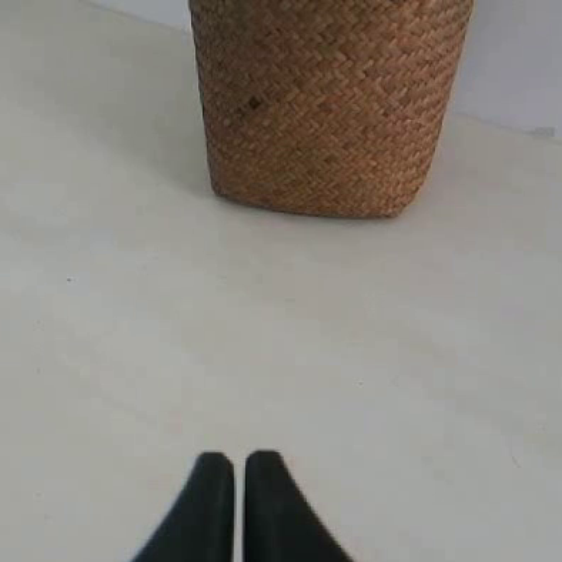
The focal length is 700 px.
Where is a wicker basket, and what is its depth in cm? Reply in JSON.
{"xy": [327, 92], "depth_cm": 49.3}
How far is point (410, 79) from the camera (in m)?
0.492
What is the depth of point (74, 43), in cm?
86.6
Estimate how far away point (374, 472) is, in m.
0.406
